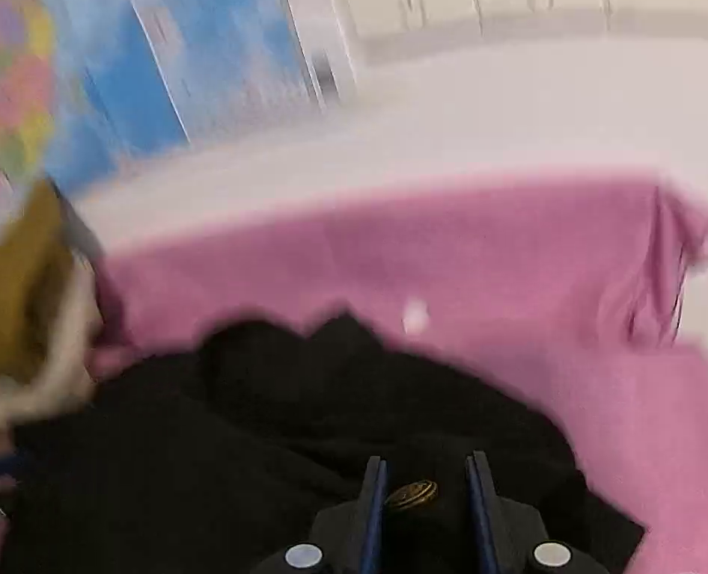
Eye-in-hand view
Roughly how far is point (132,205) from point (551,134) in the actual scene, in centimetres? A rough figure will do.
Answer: About 40 cm
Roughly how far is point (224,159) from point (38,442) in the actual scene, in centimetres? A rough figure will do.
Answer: About 27 cm
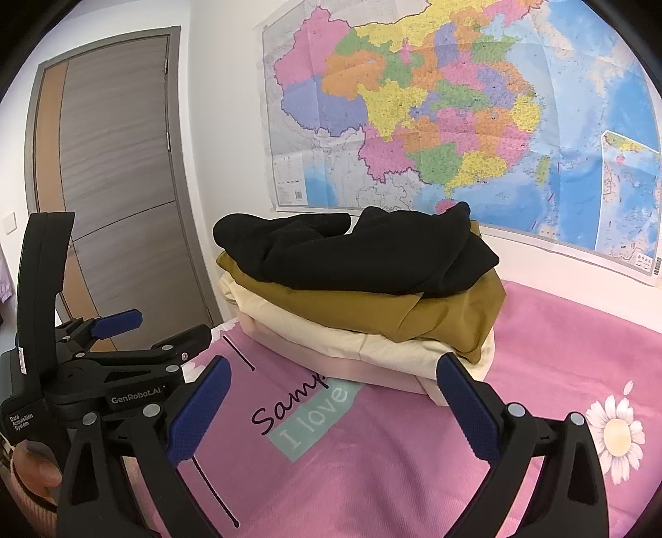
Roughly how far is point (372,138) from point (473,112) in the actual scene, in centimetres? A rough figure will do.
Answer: About 20 cm
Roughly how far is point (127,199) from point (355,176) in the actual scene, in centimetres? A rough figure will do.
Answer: About 107 cm
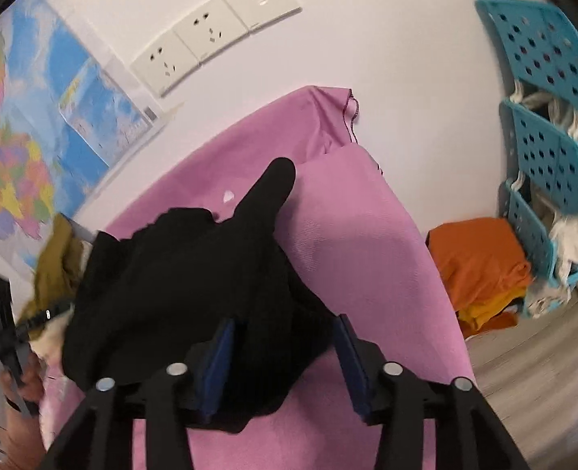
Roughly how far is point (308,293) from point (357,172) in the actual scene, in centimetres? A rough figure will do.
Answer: About 14 cm
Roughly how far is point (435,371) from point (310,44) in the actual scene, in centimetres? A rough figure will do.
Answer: About 40 cm
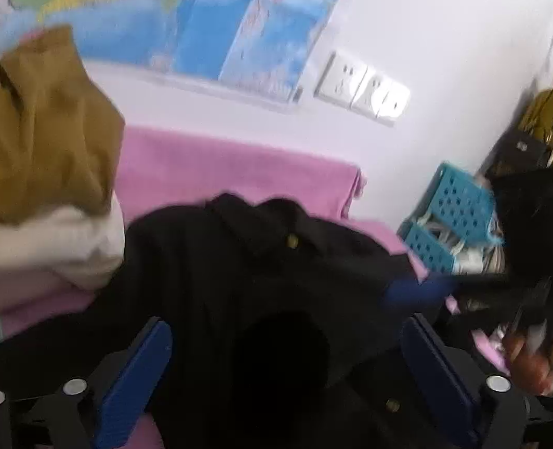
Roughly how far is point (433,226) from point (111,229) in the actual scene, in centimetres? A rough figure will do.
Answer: About 92 cm
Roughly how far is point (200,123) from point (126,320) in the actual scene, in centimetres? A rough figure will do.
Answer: About 32 cm
